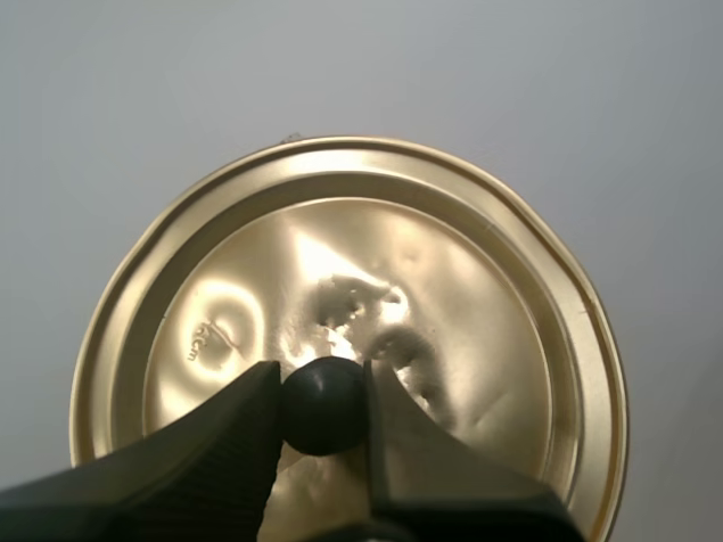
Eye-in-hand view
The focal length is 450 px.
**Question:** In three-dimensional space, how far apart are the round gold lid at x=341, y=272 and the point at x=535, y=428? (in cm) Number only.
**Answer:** 7.8

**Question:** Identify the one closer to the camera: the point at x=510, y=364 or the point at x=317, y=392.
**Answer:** point at x=317, y=392

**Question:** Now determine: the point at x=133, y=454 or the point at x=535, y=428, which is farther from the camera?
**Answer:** point at x=535, y=428

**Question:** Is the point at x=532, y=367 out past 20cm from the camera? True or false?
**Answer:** false

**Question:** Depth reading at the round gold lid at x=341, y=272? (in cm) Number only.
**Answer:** 14.2

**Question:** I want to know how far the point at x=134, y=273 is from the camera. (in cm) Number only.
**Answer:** 14.5

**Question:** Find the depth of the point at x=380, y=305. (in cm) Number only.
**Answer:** 14.0

